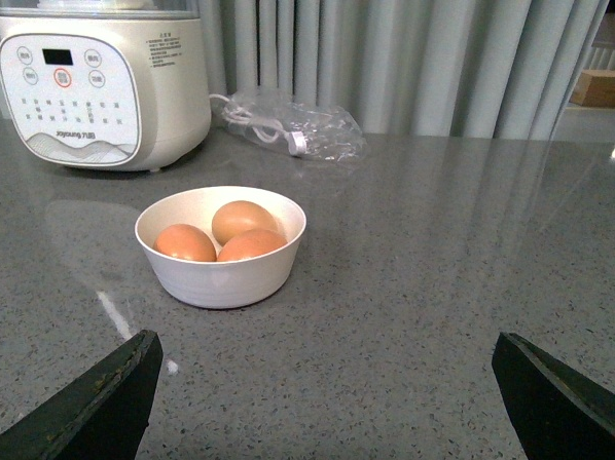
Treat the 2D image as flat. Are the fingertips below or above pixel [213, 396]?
above
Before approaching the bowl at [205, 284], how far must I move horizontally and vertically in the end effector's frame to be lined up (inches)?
2.3 in left, then 3.0 in down
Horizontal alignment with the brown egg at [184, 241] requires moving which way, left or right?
left
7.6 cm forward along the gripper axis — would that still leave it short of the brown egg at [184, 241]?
yep
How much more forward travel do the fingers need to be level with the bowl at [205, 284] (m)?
0.134 m
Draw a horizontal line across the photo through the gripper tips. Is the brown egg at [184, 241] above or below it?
above
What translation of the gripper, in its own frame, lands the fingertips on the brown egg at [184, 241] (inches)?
3.0 in left, then 2.4 in down, then 6.4 in forward
